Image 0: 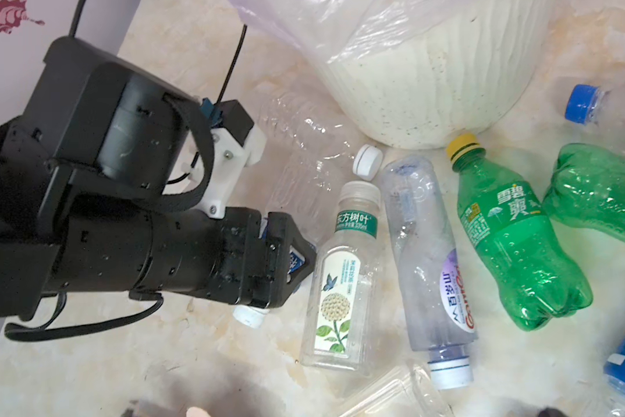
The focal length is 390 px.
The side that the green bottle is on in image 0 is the right.
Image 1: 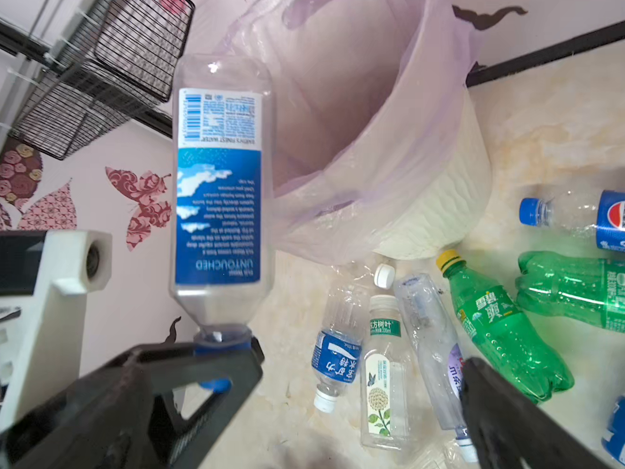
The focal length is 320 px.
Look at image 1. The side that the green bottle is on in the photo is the right.
